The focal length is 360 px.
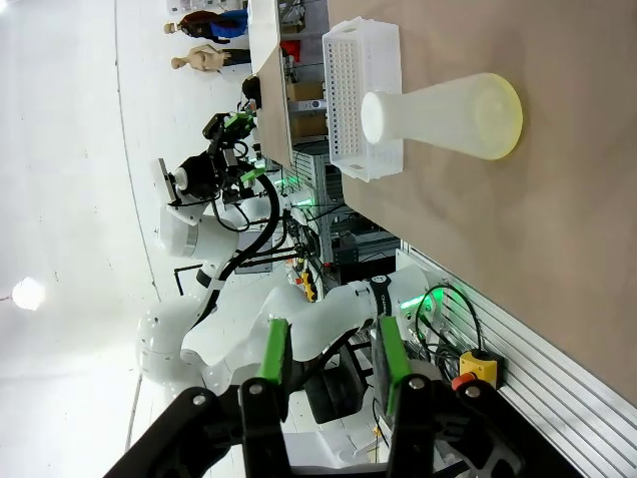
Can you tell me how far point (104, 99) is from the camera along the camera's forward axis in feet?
10.90

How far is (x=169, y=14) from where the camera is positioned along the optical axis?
3.28 metres

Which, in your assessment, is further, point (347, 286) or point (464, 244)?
point (347, 286)

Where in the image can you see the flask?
[448,115]

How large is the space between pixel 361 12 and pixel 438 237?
49.0 centimetres

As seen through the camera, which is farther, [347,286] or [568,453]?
[347,286]

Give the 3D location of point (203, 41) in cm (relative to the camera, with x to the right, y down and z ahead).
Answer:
(-128.7, -222.1, 352.2)

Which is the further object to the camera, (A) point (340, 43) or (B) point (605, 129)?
(A) point (340, 43)

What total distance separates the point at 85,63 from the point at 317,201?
11.023 feet

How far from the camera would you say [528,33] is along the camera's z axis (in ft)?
0.98

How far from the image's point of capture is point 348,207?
2.03m

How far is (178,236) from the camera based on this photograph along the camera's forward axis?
0.64 m

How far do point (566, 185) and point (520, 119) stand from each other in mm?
95

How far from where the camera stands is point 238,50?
3.65 meters

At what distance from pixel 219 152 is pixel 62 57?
408.3cm

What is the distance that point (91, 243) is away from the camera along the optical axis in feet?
12.20

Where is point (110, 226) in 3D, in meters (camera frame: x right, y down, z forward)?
(-2.425, -0.148, 3.756)

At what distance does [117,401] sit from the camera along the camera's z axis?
2994mm
